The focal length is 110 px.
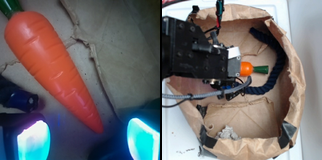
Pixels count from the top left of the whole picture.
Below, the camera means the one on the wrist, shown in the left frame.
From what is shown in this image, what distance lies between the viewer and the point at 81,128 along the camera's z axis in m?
0.095

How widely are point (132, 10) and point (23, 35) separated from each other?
104 millimetres

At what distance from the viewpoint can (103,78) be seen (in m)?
0.099

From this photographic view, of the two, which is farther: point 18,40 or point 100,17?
point 100,17

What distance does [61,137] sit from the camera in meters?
0.092

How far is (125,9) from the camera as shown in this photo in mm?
103

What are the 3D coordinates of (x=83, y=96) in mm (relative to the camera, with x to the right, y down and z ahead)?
(2, 12, 80)

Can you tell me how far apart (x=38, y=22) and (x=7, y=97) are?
0.054m

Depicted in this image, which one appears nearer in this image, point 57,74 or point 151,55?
point 57,74

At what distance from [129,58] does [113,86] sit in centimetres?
3.2

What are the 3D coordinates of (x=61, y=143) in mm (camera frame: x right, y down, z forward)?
(-16, 54, 92)

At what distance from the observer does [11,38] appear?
0.069 meters

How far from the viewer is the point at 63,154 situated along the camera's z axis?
9.2 centimetres

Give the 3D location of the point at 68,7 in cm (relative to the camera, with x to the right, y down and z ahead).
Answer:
(-1.1, -6.4, 9.4)

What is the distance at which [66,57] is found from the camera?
0.077 meters

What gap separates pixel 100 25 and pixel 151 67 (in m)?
0.065

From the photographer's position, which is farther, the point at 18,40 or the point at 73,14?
the point at 73,14

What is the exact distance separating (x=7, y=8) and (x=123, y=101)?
12.1 cm

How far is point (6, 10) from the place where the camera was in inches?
2.98

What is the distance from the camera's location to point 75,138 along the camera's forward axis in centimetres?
9.4

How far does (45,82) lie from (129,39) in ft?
0.283
